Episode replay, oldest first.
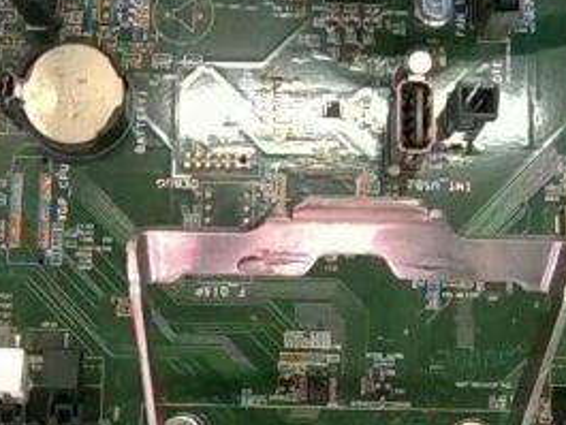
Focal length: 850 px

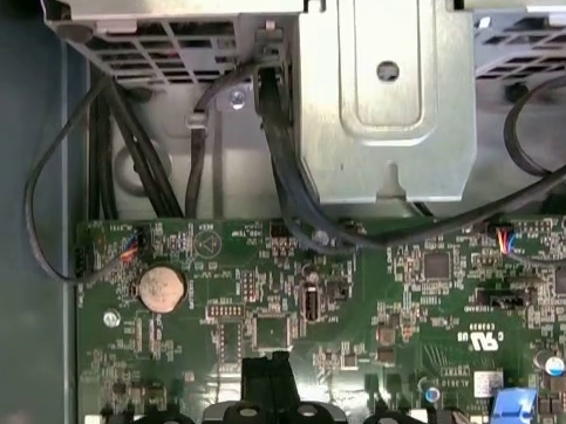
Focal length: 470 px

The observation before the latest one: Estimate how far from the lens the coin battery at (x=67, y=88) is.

roughly 6 inches

